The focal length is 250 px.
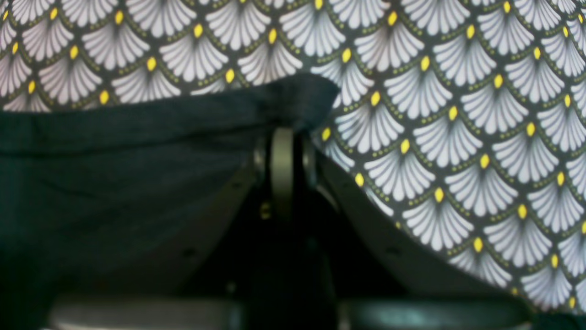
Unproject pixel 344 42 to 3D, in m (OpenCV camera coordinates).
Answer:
(0.024, -0.058, 0.118)

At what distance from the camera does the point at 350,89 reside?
11.9cm

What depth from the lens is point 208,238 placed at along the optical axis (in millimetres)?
62

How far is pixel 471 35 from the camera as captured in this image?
0.119 m

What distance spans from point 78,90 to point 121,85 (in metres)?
0.021

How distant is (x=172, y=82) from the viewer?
0.120 metres

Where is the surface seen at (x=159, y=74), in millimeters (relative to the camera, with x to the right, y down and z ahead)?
(-65, -43, 120)

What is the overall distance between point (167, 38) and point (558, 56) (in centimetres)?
19.0

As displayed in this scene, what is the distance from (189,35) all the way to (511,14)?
15.6 centimetres

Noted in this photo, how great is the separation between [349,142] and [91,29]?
0.135 m

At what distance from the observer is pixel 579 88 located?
0.121m

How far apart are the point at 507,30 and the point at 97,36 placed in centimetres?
19.8

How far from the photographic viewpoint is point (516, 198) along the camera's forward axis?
118mm

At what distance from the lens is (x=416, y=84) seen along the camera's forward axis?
11.8 cm

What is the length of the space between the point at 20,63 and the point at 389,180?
186 millimetres

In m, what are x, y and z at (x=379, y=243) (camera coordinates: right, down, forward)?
(0.021, 0.019, 0.061)

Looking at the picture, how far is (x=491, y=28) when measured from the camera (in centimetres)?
12.0

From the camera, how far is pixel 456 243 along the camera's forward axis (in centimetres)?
11.7
